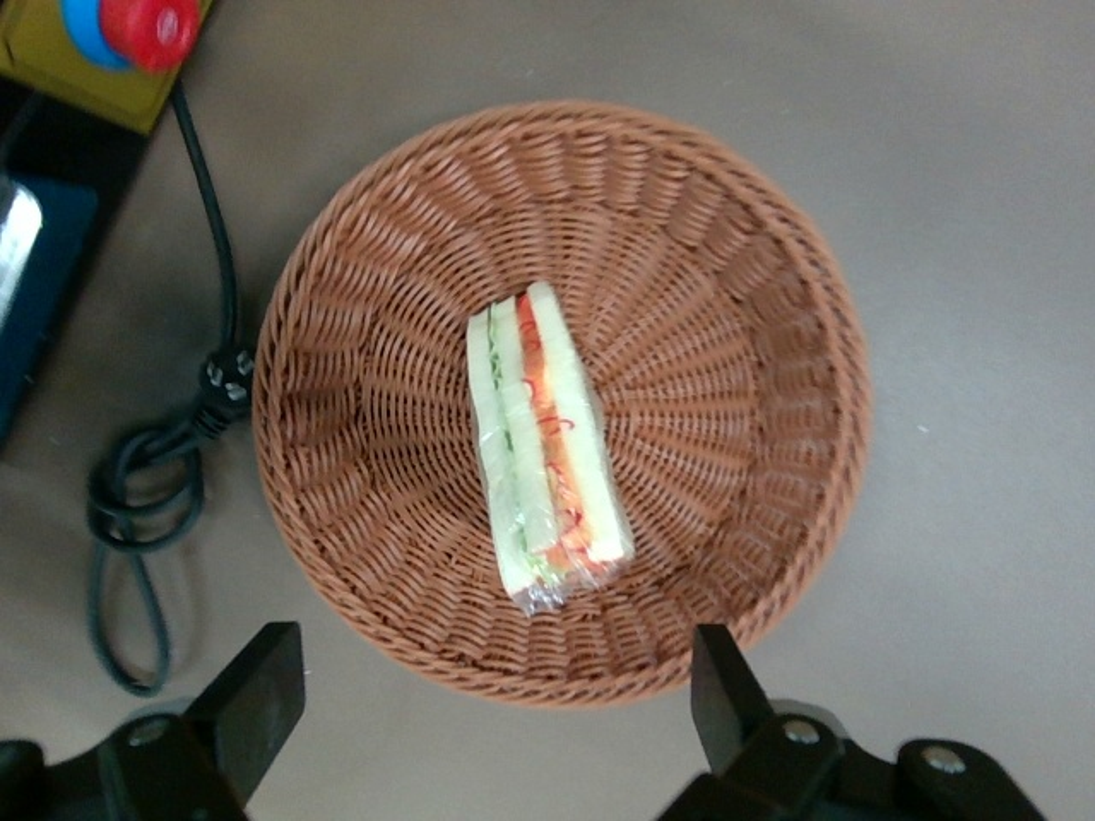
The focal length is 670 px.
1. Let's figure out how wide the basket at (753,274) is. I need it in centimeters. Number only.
29.1
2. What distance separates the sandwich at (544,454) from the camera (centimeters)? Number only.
27.3
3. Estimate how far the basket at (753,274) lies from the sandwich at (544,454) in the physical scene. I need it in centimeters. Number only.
14.2
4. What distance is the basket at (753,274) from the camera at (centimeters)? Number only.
32.5
